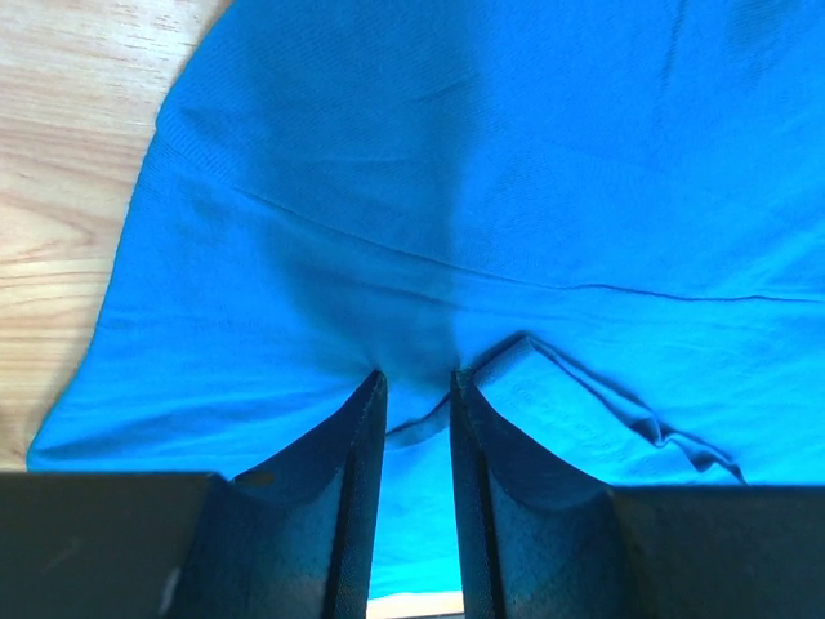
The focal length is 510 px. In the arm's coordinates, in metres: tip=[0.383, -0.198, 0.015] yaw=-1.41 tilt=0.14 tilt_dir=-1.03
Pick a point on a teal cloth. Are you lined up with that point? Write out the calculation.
Teal cloth: at (451, 155)
Where the gripper would land: (417, 381)
Error right in the image ~ 0.007 m
Error up in the image ~ 0.074 m
Image right, in the arm's axes = (cos(yaw), sin(yaw)) = (cos(-1.41), sin(-1.41)) = (0.160, -0.987)
Image up, in the arm's axes = (-sin(yaw), cos(yaw)) = (0.987, 0.160)
Move = error right * image right + error up * image up = 0.007 * (0.160, -0.987) + 0.074 * (0.987, 0.160) = (0.074, 0.005) m
Target = tip + move = (0.383, -0.198) + (0.074, 0.005) = (0.457, -0.193) m
Distance to move = sqrt(0.074**2 + 0.005**2) = 0.074 m
Lined up (within 0.02 m)? 0.074 >= 0.02, so no
